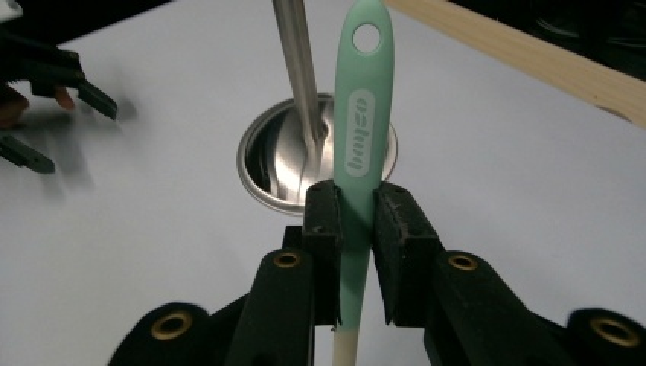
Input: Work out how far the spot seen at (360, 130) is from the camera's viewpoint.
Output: approx. 8.9 cm
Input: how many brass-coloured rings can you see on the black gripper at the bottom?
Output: there are four brass-coloured rings on it.
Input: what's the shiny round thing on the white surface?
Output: it looks like a round stainless steel dish or cup with a metal rod or handle in or over it.
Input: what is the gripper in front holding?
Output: it's holding a green utensil handle with a hole at its end.
